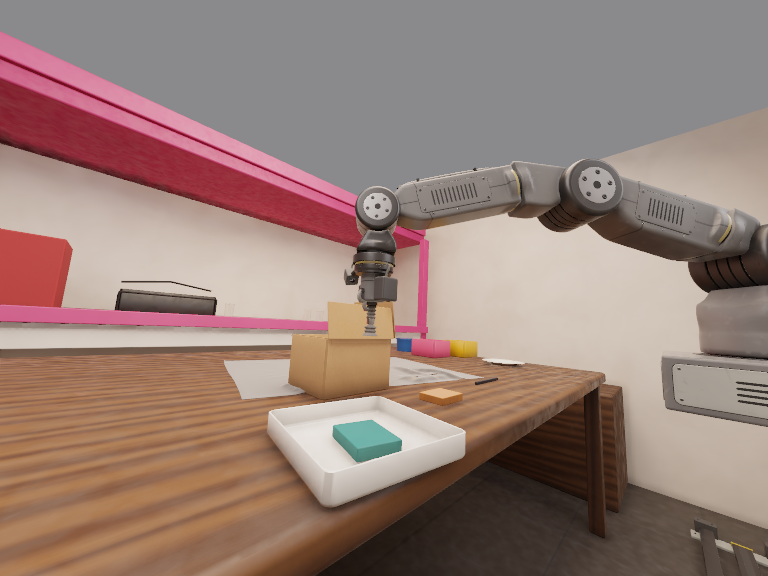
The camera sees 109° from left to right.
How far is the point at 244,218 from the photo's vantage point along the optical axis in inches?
91.04

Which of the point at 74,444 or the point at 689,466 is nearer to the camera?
the point at 74,444

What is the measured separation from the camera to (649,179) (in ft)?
6.039

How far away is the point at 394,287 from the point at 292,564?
313mm

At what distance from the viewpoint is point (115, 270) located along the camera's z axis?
1.749 m

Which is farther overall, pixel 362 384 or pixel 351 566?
pixel 351 566

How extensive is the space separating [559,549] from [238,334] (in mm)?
1805

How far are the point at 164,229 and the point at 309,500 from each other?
7.528ft

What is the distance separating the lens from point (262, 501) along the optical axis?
0.274m

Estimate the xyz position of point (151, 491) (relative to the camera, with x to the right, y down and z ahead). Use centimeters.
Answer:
(-23.6, 20.7, 28.1)

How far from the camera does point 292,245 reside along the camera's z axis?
8.530 feet

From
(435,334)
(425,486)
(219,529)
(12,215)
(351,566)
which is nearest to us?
(219,529)

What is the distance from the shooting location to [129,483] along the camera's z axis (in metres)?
0.292

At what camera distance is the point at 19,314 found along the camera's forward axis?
1.005 meters

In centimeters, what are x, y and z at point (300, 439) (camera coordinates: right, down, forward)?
(-12.4, 22.6, 41.2)

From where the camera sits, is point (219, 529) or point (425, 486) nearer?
point (219, 529)

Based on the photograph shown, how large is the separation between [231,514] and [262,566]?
62 millimetres

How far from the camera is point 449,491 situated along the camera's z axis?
153.7 cm

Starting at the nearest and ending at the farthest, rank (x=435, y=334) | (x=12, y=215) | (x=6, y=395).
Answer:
(x=6, y=395) → (x=12, y=215) → (x=435, y=334)

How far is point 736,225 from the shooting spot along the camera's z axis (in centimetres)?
44.6

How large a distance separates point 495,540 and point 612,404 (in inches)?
36.48

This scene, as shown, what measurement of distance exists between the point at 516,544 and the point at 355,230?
93.01 inches

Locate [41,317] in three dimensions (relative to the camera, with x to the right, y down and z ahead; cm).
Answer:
(-128.9, 11.1, 104.0)
